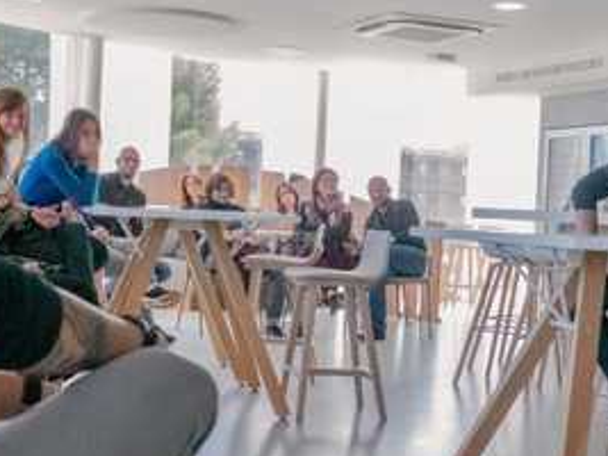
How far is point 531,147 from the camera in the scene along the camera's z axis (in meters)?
11.3

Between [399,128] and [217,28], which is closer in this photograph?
[217,28]

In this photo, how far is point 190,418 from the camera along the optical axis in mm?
951

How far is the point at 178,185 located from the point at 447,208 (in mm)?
3650

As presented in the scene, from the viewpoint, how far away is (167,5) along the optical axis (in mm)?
7937

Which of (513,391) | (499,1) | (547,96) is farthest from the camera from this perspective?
(547,96)

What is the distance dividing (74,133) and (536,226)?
588cm

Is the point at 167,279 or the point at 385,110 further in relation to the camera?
the point at 385,110

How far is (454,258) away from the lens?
1031cm

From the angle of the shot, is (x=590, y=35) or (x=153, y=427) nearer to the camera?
(x=153, y=427)

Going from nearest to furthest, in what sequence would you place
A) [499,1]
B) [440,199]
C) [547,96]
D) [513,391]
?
1. [513,391]
2. [499,1]
3. [547,96]
4. [440,199]

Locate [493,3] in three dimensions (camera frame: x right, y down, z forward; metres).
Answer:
(1.38, -1.63, 7.29)

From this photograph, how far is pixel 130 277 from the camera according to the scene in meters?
4.18

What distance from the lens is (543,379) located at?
5.27 m

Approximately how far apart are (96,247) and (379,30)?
13.1ft

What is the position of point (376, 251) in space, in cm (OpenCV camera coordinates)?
(31, 10, 432)

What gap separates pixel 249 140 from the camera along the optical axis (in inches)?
441

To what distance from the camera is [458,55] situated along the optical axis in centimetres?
986

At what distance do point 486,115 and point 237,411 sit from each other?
8.34 metres

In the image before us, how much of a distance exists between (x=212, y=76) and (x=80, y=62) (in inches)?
65.3

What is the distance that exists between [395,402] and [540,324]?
2148 mm

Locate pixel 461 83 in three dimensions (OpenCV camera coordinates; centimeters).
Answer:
(183, -168, 1164)

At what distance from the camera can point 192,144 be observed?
35.5 feet
